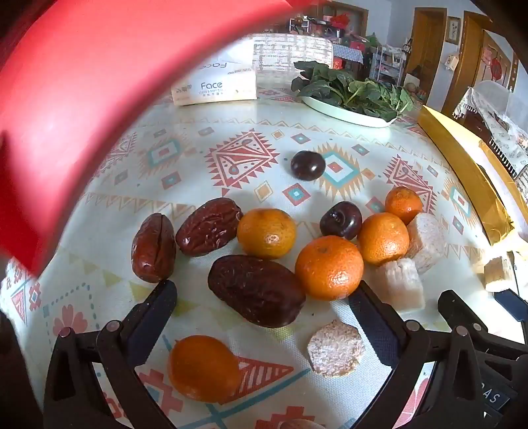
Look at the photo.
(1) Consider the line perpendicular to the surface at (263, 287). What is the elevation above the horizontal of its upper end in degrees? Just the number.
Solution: 78
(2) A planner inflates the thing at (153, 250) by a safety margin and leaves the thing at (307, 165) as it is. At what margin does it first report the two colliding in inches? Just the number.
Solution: 4.0
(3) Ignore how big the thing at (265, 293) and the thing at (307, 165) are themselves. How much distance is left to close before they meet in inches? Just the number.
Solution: 3.3
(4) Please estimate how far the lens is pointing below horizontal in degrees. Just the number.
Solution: 52
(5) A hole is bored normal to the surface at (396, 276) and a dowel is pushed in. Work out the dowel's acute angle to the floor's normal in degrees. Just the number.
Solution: 29
